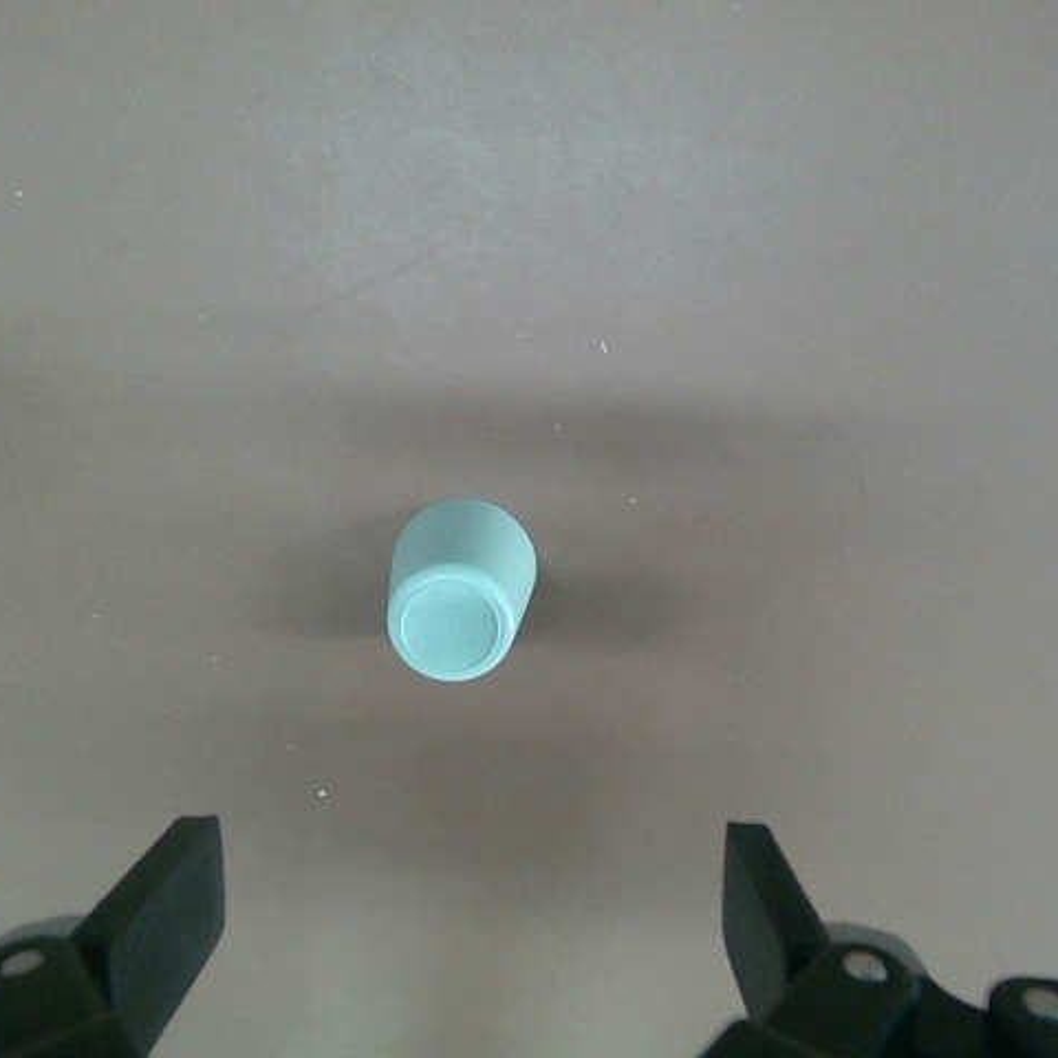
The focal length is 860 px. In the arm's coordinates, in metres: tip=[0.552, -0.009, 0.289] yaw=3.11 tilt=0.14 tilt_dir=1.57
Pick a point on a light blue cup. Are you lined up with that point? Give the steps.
Light blue cup: at (461, 563)
Where the gripper would land: (509, 503)
Gap right in the image ≈ -0.020 m
Gap up in the image ≈ -0.011 m
Image right, in the arm's axes = (cos(yaw), sin(yaw)) = (cos(3.11), sin(3.11)) = (-1.000, 0.032)
Image up, in the arm's axes = (-sin(yaw), cos(yaw)) = (-0.032, -1.000)
Move = gap right · image right + gap up · image up = -0.020 · (-1.000, 0.032) + (-0.011) · (-0.032, -1.000) = (0.020, 0.010) m
Target = tip + move = (0.552, -0.009) + (0.020, 0.010) = (0.572, 0.001) m
Length of the move = √(0.020² + 0.010²) = 0.022 m
Lined up (within 0.02 m)? 0.022 ≥ 0.02, so no
